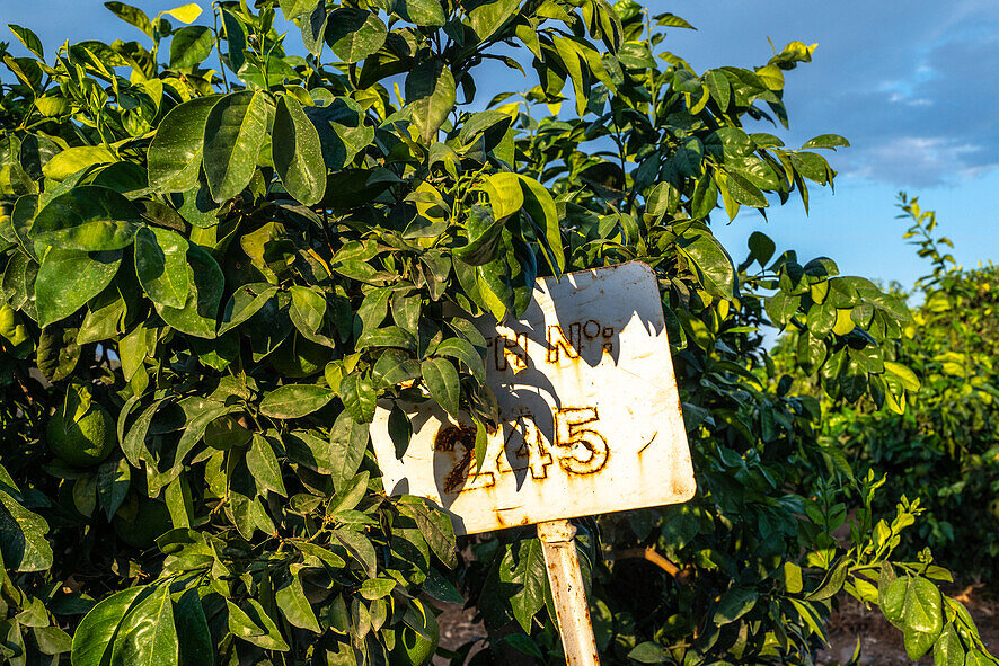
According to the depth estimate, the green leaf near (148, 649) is 35in from the camera.
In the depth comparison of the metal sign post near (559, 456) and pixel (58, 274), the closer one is pixel (58, 274).
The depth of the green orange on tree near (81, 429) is 44in.
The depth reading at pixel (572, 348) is 45in.
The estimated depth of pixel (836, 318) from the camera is 51in.
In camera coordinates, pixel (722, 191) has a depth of 50in.
